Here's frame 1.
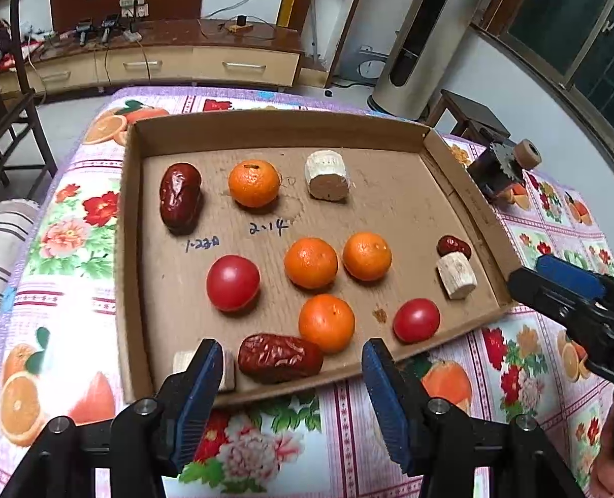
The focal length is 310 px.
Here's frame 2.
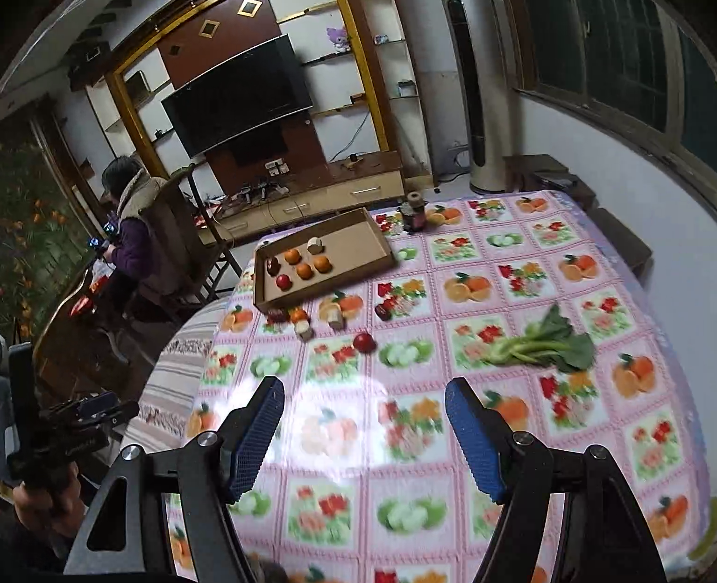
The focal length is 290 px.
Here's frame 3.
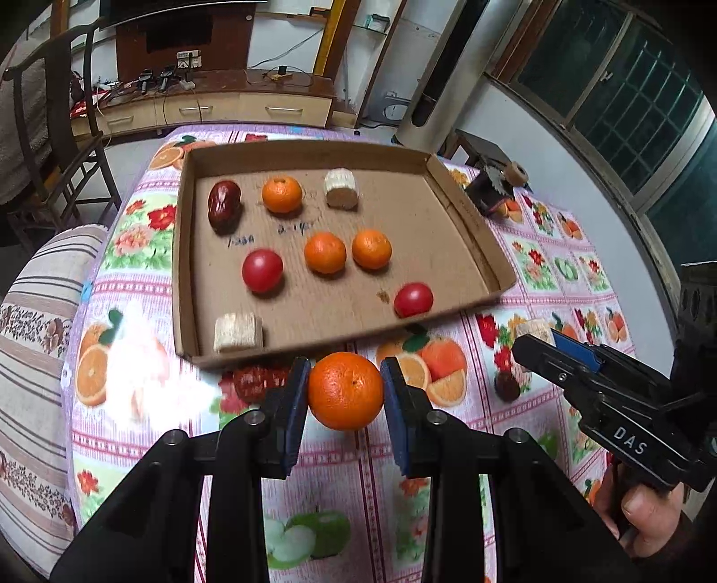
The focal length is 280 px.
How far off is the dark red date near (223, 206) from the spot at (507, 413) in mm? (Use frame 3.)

318

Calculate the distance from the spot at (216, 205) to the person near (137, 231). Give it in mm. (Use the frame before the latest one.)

1638

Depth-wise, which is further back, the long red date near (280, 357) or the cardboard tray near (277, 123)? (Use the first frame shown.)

cardboard tray

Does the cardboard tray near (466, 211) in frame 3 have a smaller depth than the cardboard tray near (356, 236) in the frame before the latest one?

Yes

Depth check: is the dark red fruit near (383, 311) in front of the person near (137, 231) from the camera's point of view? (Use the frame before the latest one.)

Yes

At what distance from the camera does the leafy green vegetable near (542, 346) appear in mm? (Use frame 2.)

359

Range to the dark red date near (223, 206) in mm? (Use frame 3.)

204

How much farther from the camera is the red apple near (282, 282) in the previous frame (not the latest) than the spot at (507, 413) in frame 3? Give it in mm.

396

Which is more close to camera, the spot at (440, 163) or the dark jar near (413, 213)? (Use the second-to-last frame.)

dark jar near (413, 213)

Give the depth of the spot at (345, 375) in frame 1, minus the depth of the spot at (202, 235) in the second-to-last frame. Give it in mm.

-2196

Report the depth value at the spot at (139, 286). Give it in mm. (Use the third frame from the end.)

174

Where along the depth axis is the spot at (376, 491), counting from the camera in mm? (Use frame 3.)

159

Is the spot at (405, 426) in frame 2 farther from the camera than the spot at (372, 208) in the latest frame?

Yes

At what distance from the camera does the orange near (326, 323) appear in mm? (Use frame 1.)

170

